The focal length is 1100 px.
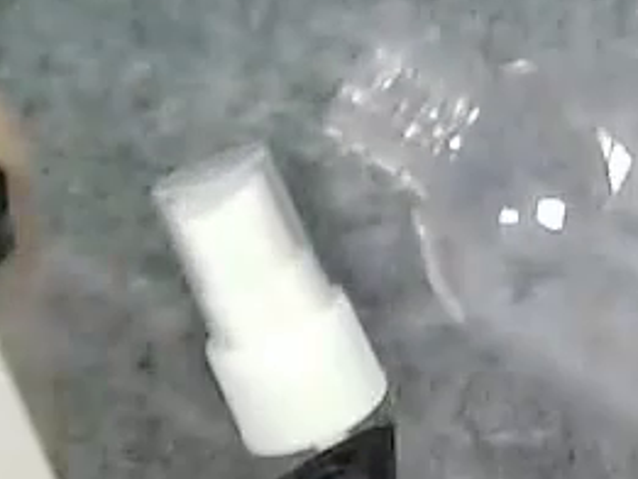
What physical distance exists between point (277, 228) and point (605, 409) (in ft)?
0.206

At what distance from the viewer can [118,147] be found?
0.182m

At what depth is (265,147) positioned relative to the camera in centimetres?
17.7

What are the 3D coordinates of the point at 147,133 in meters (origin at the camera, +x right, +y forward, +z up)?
(-0.026, 0.181, 0.016)

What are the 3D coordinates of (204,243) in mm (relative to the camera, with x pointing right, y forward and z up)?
(-17, 172, -1)

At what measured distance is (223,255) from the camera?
0.172 metres

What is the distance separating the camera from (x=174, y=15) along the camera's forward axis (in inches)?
6.85

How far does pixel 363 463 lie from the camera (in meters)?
0.123

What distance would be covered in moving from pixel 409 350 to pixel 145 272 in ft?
0.147

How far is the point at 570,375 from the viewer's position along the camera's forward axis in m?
0.181

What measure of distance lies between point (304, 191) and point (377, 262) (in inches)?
0.65

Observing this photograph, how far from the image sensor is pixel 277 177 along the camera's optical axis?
6.97 inches

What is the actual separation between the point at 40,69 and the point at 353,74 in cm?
4.7

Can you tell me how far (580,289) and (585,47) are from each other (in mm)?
40

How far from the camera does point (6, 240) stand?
0.617 ft

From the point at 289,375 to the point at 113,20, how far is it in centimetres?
5.9

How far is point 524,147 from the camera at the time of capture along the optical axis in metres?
0.172

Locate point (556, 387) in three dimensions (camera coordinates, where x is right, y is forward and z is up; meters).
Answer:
(0.040, 0.182, -0.025)
